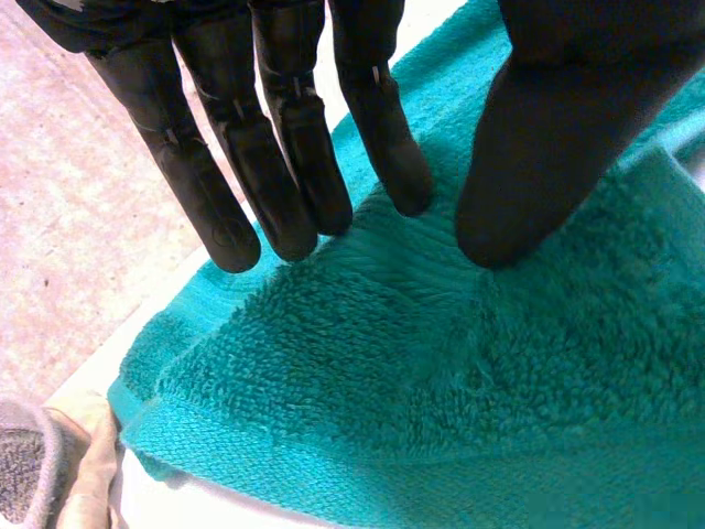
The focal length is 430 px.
Query: how far away is pixel (55, 238) from the camera in this shot
Roughly is fine. Reply in plain English.
Result: Pixel (55, 238) sits about 53 cm away.
Query: For this image, determine the depth of pixel (60, 271). Roughly is fine. Reply in plain English.
Result: It's about 53 cm away.
Query: depth from camera for pixel (151, 250)
Roughly is fine. Reply in plain English.
Result: About 58 cm.
Query: Looking at this photo, what's the depth of pixel (97, 402)? Roughly is fine. Reply in plain English.
Result: Roughly 26 cm.
Query: Camera-to-pixel (26, 274) range? Roughly is fine. Reply in plain English.
Result: That's 51 cm.
Query: What's the depth to pixel (90, 230)? Roughly is fine. Reply in plain English.
Result: It's 54 cm away.
